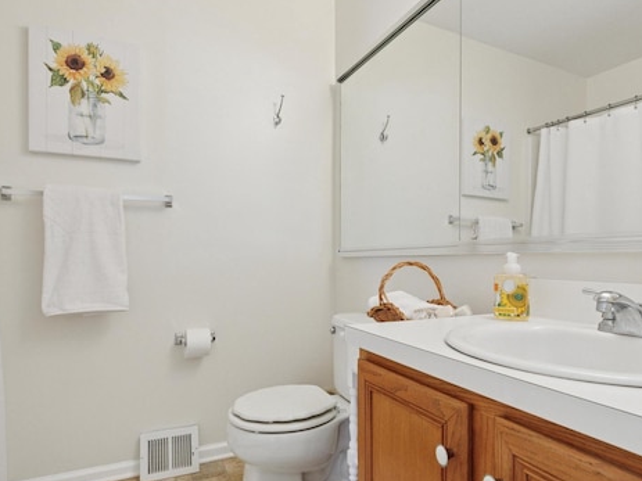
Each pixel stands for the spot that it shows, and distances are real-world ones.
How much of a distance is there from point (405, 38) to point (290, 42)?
699 mm

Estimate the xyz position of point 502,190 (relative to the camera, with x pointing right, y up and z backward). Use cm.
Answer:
(57, 16, -128)

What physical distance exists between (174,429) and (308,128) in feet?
5.25

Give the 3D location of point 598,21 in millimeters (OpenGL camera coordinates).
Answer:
(698, 552, -1029)

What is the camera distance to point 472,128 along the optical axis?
1401 mm

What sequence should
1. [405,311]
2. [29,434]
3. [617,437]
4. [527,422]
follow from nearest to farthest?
[617,437] → [527,422] → [405,311] → [29,434]

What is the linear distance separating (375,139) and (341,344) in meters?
0.95

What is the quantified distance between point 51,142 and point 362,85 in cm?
139

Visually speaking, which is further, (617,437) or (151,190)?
(151,190)

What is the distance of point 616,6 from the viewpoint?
98 centimetres

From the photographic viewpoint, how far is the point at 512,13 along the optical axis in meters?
1.27

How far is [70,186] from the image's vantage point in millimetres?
1727

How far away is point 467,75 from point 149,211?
1429 millimetres

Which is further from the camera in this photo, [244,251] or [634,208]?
[244,251]

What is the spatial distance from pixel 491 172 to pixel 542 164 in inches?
7.6

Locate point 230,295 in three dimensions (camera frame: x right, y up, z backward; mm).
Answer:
(-435, -268, -2026)

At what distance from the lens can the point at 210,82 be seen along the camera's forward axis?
2001 mm

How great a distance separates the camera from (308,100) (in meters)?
2.22

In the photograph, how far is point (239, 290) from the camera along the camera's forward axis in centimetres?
204

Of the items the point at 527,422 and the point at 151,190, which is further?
the point at 151,190

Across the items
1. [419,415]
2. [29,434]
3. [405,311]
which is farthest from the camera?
[29,434]

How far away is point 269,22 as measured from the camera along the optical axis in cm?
212

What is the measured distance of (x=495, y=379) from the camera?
2.06 feet
